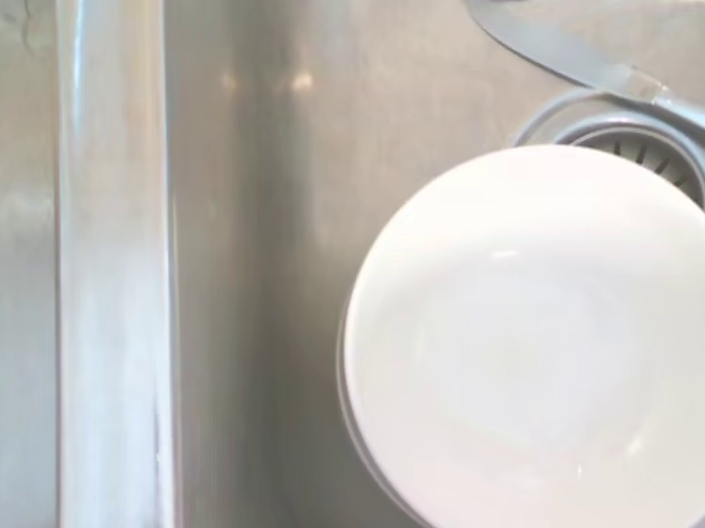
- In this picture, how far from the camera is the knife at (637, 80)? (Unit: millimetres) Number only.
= 439
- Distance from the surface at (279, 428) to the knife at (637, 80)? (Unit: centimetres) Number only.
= 24.4
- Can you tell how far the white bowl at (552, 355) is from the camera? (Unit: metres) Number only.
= 0.344
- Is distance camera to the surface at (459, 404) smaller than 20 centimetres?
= No.
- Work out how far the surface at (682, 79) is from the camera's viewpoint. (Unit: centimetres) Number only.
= 44.0
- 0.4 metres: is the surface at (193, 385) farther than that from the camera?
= No.
